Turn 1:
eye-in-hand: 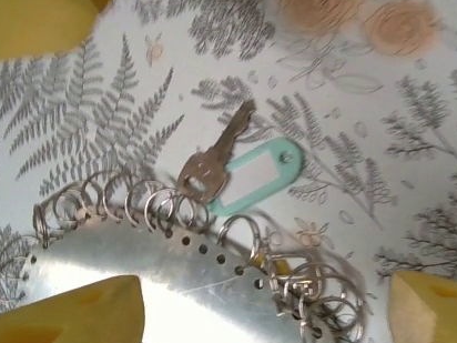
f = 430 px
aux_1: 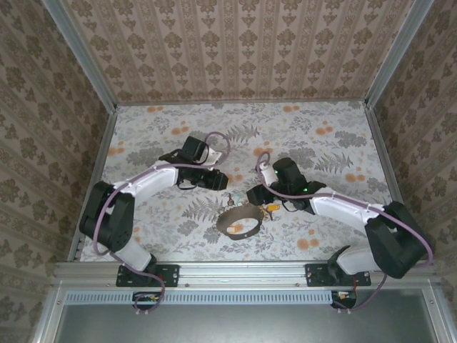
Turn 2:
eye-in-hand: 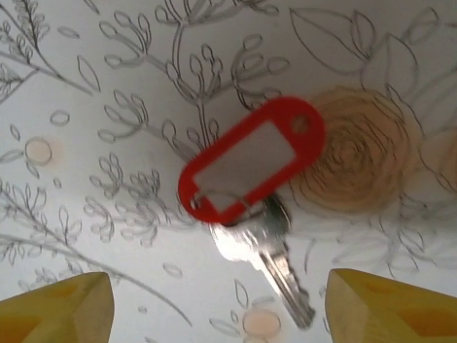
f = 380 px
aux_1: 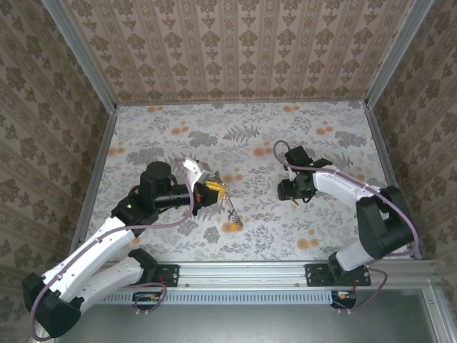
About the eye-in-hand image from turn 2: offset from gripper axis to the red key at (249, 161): 0.9 cm to the right, 1.9 cm up
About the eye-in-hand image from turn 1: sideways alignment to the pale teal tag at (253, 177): 0.4 cm to the left
